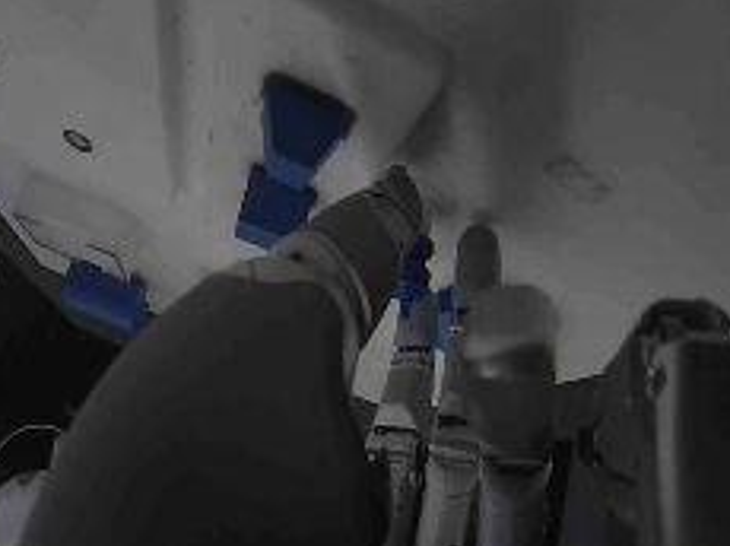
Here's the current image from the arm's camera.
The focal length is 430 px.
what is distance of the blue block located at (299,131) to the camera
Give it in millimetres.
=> 99 mm
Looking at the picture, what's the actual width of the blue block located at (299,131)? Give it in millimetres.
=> 18 mm
